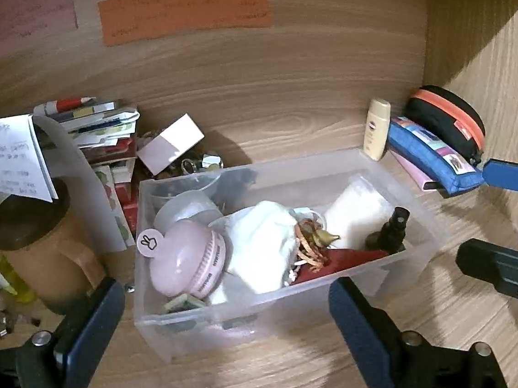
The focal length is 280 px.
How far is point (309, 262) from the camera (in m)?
0.202
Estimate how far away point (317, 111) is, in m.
0.398
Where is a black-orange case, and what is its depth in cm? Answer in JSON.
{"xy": [450, 114], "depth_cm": 30.6}
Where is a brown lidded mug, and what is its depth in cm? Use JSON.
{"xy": [44, 248], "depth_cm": 18.6}
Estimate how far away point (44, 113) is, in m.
0.279
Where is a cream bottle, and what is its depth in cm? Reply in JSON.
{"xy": [377, 127], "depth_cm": 38.3}
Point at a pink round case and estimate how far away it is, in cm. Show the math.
Position in the image: (188, 258)
Edge pixels: (172, 297), (205, 224)
Span in pixels = √((205 - 172)² + (297 - 224)²) = 80 px
Real span ≈ 5.6 cm
Depth = focal length · real span / span in pixels = 280 · 5.6 / 80 = 19.6 cm
